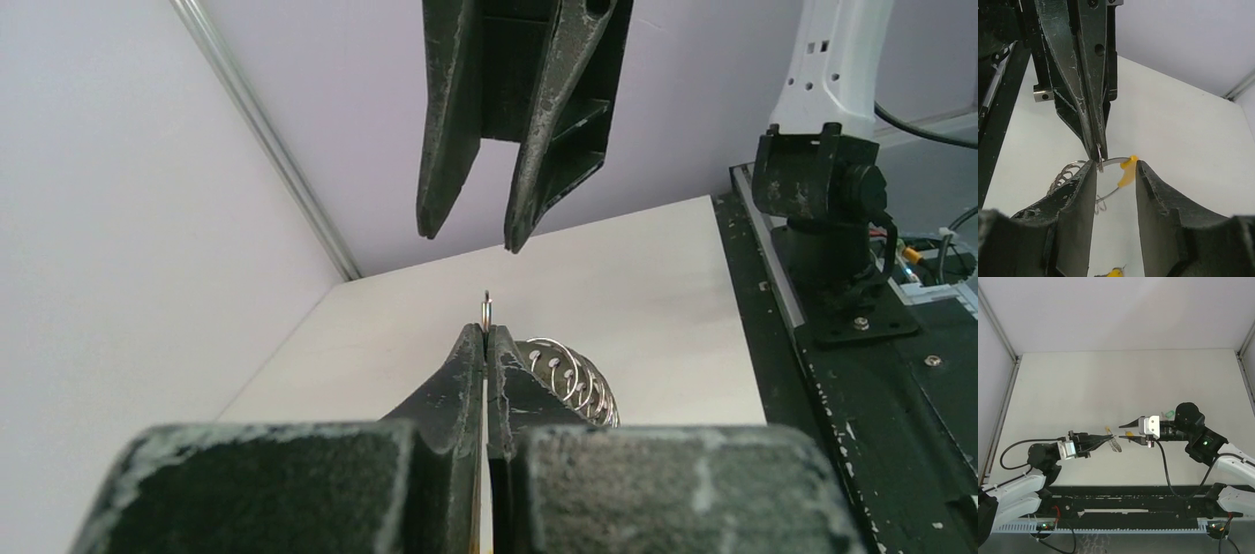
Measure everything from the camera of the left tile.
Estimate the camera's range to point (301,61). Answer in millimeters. The camera is 802mm from point (301,61).
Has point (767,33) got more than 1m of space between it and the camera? nope
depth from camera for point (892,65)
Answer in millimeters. I'd say 617mm.
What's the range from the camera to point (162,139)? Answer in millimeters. It's roughly 708mm from the lens.
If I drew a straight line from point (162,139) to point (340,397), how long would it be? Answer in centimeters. It's about 45.5cm.
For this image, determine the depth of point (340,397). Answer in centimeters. It's 63.4cm away.
